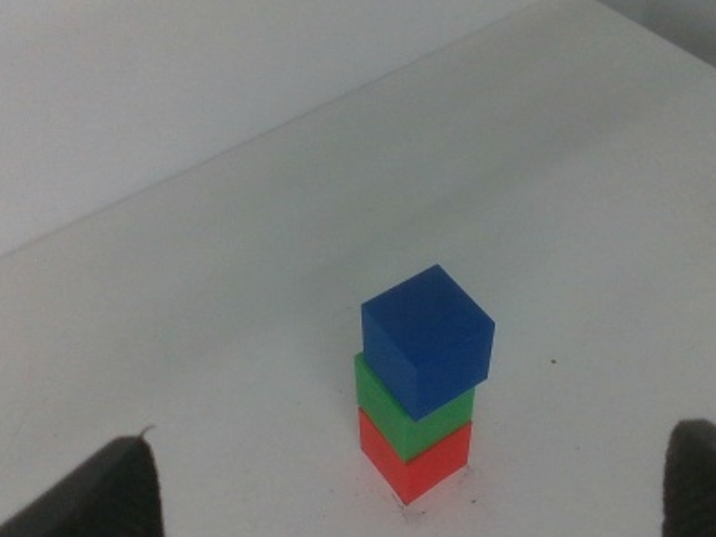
In the photo, the blue cube at pixel column 428, row 331 is found to the right of the gripper.
To be level with the green cube at pixel column 411, row 435, the gripper must still advance 29.8 centimetres.
Looking down the gripper's axis, the fingertips are behind the blue cube at pixel column 428, row 331 by 27.9 centimetres.
